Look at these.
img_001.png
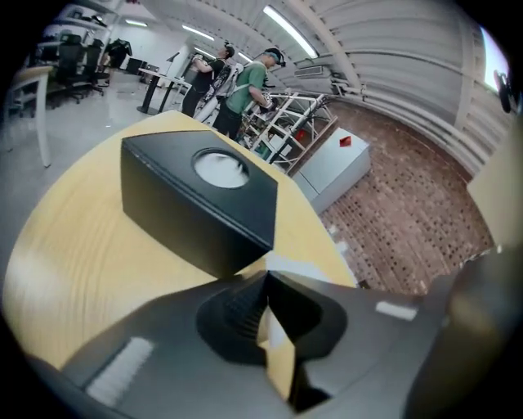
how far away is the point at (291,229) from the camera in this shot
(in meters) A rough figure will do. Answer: I'd say 0.3 metres.
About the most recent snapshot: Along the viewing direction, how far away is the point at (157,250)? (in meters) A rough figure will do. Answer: The camera is 0.1 metres from the point at (157,250).
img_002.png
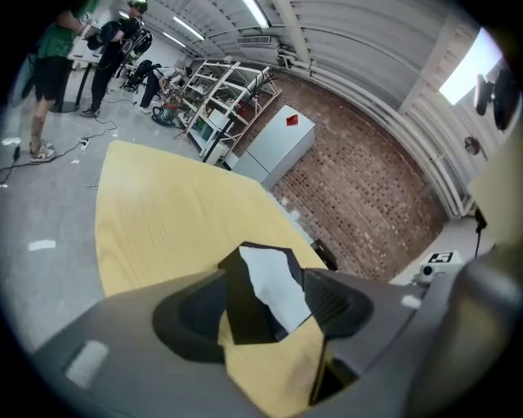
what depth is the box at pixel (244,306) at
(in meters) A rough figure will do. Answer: Depth: 0.1 metres.
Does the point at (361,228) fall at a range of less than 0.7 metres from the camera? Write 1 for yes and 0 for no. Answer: 0
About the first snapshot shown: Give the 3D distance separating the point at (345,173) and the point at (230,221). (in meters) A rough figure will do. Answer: It's about 1.6 metres.
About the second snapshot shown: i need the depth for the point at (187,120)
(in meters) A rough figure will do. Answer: Its depth is about 2.4 metres.
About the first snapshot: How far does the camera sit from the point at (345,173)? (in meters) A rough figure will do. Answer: It's roughly 1.3 metres from the lens.
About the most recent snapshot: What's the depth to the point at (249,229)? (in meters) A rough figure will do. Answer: Roughly 0.3 metres from the viewpoint.
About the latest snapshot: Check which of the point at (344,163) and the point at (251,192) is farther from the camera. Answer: The point at (344,163) is the more distant one.
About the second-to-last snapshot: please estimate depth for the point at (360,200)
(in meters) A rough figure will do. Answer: Somewhere near 1.5 metres.
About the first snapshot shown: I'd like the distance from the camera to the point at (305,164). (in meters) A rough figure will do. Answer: 1.7 metres, roughly.
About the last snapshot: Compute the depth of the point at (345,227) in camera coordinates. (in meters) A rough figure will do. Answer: 1.7 metres.
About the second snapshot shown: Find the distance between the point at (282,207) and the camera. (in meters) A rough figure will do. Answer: Maybe 2.1 metres.
